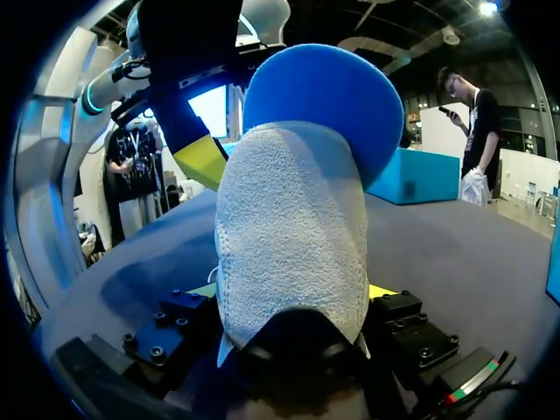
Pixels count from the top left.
**Question:** Tell me if the white knit shoe seen at x=289, y=236 is beyond 10 cm from the camera. Write 1 for yes and 0 for no.
**Answer:** 0

**Question:** Please report how much more distance separates the camera from pixel x=437, y=267 than from pixel x=276, y=304. Give it in cm. Tell me briefly.
**Answer:** Approximately 10.4 cm.

**Question:** Verify: pixel x=263, y=153 has smaller depth from the camera than pixel x=409, y=115. Write 1 for yes and 0 for no.
**Answer:** 1

**Question:** If I'm looking through this camera, how far away is pixel x=213, y=234, in cm? Tell me briefly.
**Answer:** Depth: 30.5 cm.

**Question:** Quick one: depth of pixel x=265, y=197, in cm? Tell me briefly.
**Answer:** Estimated at 6.4 cm.

